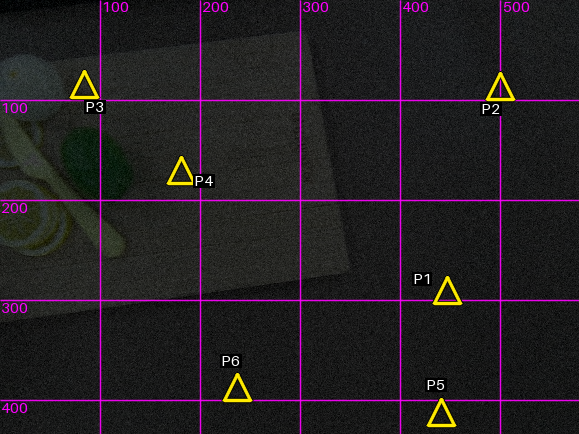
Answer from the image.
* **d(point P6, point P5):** 19 cm
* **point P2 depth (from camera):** 42 cm
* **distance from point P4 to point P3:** 13 cm
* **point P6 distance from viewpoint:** 38 cm
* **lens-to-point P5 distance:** 38 cm
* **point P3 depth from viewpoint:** 40 cm
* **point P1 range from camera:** 39 cm
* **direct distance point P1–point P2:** 21 cm
